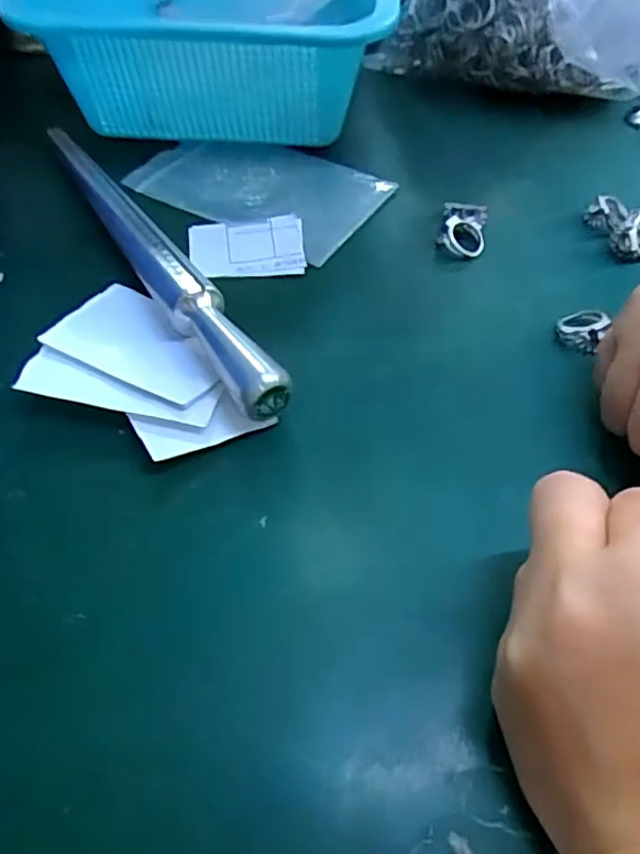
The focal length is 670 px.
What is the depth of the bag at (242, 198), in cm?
35.4
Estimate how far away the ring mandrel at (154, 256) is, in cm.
30.5
